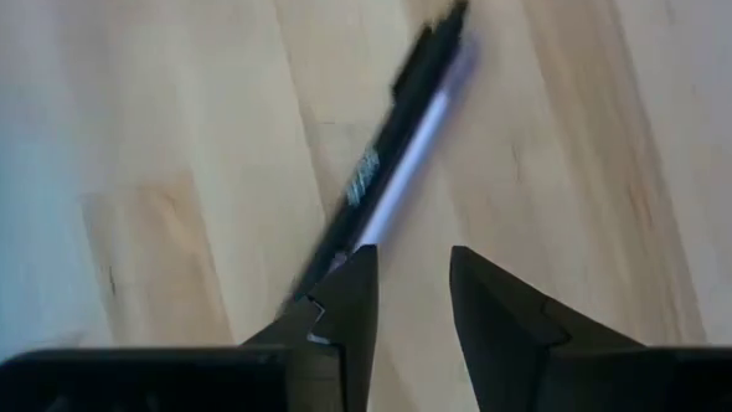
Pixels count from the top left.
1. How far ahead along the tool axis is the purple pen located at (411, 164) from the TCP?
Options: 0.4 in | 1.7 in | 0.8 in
1.7 in
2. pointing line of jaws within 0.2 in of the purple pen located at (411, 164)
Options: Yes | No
No
